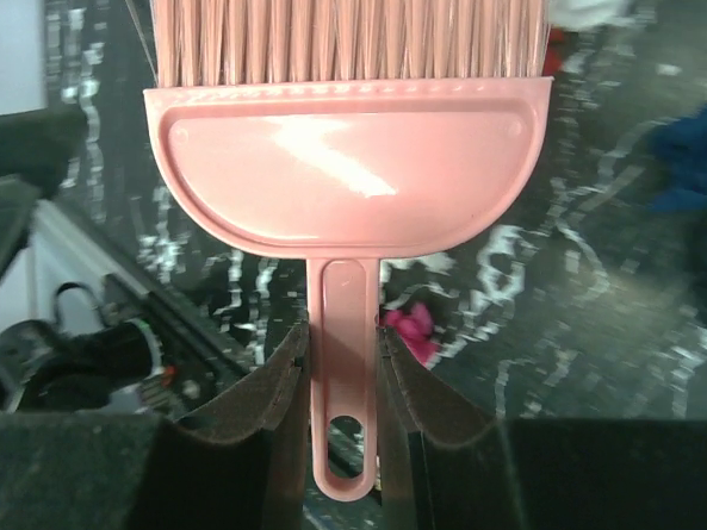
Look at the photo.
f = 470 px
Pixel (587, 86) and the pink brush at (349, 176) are 13.7 centimeters apart.
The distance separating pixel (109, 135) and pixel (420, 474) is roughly 49.1 centimeters.
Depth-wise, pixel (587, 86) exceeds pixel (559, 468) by 17.5 centimeters.
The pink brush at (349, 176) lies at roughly 14.0 centimeters from the camera.
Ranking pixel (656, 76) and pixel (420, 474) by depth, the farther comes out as pixel (656, 76).
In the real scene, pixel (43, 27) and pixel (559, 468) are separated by 62.8 centimeters, point to point.
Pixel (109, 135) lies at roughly 45.9 centimeters from the camera.
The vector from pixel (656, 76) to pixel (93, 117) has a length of 48.1 centimeters.
